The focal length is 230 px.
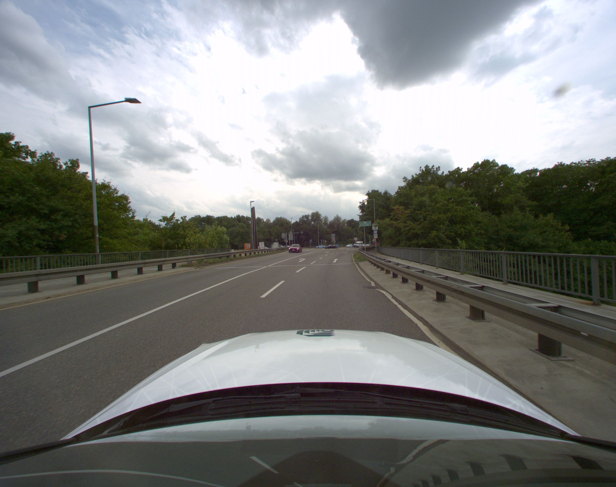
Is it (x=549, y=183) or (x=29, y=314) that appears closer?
(x=29, y=314)

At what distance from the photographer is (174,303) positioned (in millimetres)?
5853

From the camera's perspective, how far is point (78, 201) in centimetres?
1332

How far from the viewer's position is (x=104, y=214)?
1479cm

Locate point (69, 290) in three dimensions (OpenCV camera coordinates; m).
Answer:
(-7.62, 1.49, 7.21)

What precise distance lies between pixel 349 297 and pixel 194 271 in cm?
968

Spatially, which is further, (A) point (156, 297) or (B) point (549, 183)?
(B) point (549, 183)

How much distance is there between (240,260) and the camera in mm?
20357

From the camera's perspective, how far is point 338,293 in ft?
23.2

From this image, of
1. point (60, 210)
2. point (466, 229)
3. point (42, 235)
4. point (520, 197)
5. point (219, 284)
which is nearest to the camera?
point (219, 284)

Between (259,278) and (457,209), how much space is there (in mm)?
27367

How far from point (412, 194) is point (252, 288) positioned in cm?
2996

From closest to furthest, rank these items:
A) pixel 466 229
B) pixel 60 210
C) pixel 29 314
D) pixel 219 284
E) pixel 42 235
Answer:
pixel 29 314 → pixel 219 284 → pixel 42 235 → pixel 60 210 → pixel 466 229

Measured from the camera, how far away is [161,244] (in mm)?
25081

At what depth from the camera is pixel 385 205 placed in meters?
35.4

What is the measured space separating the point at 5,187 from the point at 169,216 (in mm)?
14194

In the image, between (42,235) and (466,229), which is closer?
(42,235)

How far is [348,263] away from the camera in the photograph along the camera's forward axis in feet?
59.4

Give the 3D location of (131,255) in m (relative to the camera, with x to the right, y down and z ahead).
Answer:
(-12.79, 0.91, 16.28)

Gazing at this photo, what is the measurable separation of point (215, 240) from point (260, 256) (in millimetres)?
4985

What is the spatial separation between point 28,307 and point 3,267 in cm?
825

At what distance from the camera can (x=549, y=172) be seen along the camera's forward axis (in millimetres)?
42169

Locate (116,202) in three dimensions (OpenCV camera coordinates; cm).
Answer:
(-1269, -253, 1497)
